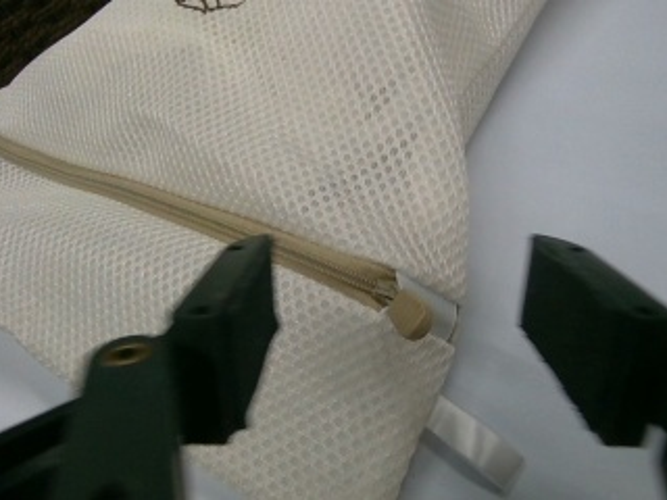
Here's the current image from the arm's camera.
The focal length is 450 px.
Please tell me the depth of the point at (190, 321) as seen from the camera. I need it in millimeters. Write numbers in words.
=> seventy millimetres
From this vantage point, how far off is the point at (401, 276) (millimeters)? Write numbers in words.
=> one hundred twenty-eight millimetres
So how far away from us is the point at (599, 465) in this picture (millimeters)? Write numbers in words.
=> one hundred twenty-three millimetres
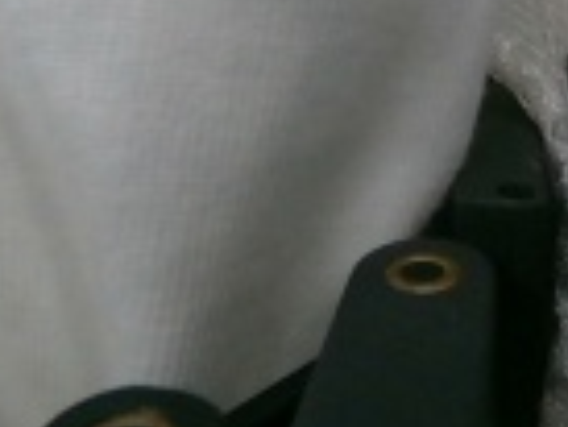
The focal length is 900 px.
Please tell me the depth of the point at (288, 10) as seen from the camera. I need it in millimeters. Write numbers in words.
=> one hundred five millimetres
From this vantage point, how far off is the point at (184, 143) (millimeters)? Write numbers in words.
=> one hundred three millimetres
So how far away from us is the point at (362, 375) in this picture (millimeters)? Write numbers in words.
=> sixty-three millimetres
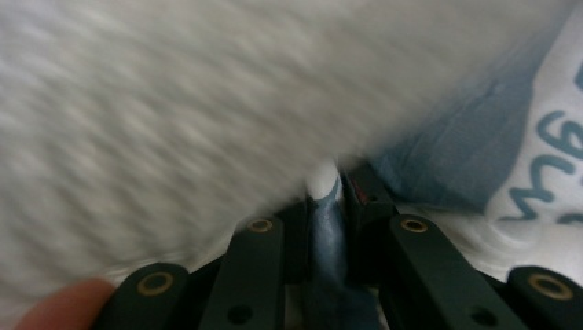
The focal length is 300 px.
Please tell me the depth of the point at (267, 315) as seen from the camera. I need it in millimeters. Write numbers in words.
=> forty-nine millimetres
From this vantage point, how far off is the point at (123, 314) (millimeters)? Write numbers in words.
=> fifty millimetres
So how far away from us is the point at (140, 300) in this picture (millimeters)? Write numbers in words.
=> fifty-three millimetres
